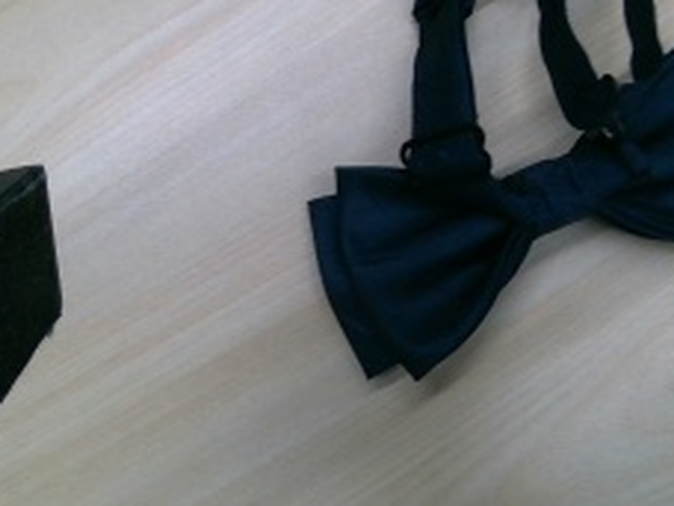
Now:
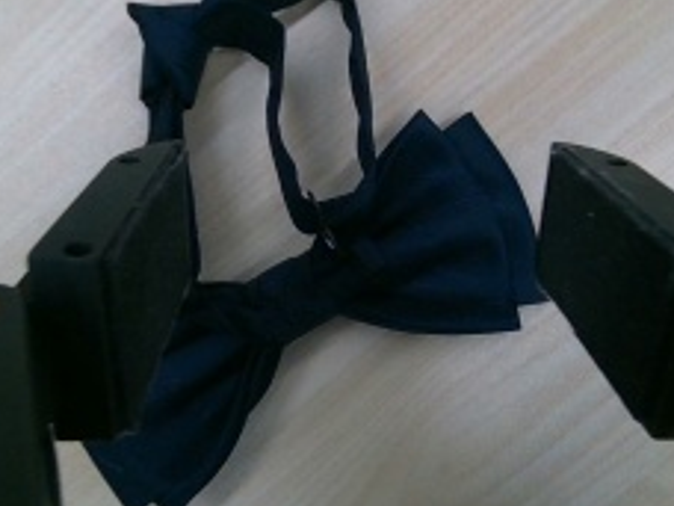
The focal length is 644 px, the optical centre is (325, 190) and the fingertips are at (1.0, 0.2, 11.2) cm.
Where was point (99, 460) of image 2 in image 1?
[343, 319]
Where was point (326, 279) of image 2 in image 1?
[591, 174]
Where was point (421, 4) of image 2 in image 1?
out of view
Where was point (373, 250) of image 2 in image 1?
[638, 153]
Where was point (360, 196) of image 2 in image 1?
[626, 106]
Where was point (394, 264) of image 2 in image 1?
[657, 169]
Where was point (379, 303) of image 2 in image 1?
[639, 205]
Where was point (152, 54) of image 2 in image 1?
out of view
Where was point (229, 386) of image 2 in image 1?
[478, 269]
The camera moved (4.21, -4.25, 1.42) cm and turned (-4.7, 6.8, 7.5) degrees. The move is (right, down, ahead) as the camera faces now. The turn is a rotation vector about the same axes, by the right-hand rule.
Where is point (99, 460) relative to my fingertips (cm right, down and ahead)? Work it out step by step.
In image 1: (343, 319)
Lens distortion: small
With the camera's turn undone = (343, 319) rotated by (4.7, -6.8, -7.5) degrees = (280, 267)
Shift in y = 267 - 460 = -193 px
Pixels from centre = 267 - 190 = 77 px
Depth = (focal length · move down - pixels from centre · move ahead) / shift = (644 · (-4.25) - 77 · 1.42) / (-193) = (-2737 - 109.34) / (-193) = -2846.34 / (-193) = 14.7 cm
Right of the camera = (x - centre x) · depth / focal length = (99 - 325) · 14.7 / 644 = -5.2 cm
Down from the camera = (y - centre y) · depth / focal length = (460 - 190) · 14.7 / 644 = 6.2 cm
Offset = (right, down, depth) - fingertips = (-5.2, 6.2, 14.7) - (1.0, 0.2, 11.2) = (-6.2, 6.0, 3.5) cm
Between the fingers? no
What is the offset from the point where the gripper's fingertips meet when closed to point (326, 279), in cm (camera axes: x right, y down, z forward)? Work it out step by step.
In image 1: (591, 174)
Lens distortion: small
With the camera's turn undone = (591, 174) rotated by (4.7, -6.8, -7.5) degrees = (500, 94)
Shift in y = 94 - 279 = -185 px
Pixels from centre = 94 - 190 = -96 px
Depth = (focal length · move down - pixels from centre · move ahead) / shift = (644 · (-4.25) - (-96) · 1.42) / (-185) = (-2737 - (-136.32)) / (-185) = -2600.68 / (-185) = 14.1 cm
Right of the camera = (x - centre x) · depth / focal length = (326 - 325) · 14.1 / 644 = 0.0 cm
Down from the camera = (y - centre y) · depth / focal length = (279 - 190) · 14.1 / 644 = 1.9 cm
Offset = (right, down, depth) - fingertips = (0.0, 1.9, 14.1) - (1.0, 0.2, 11.2) = (-1.0, 1.7, 2.9) cm
Between the fingers? no
